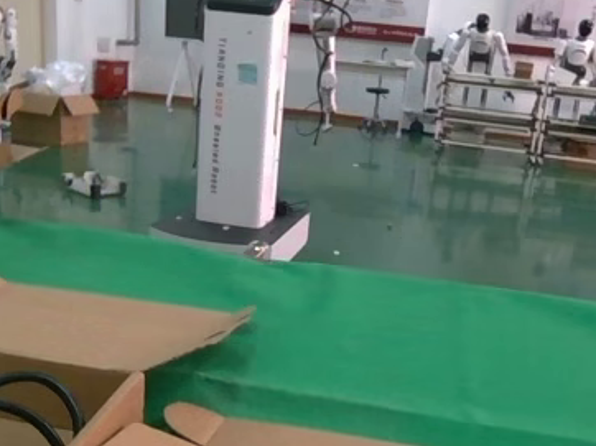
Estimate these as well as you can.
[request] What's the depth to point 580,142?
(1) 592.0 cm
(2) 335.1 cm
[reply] 1
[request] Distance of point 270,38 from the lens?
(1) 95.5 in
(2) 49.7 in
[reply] 1
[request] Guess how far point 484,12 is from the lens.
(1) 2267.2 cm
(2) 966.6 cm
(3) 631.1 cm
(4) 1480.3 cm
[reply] 3
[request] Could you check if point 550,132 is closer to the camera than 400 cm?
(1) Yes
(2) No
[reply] 2
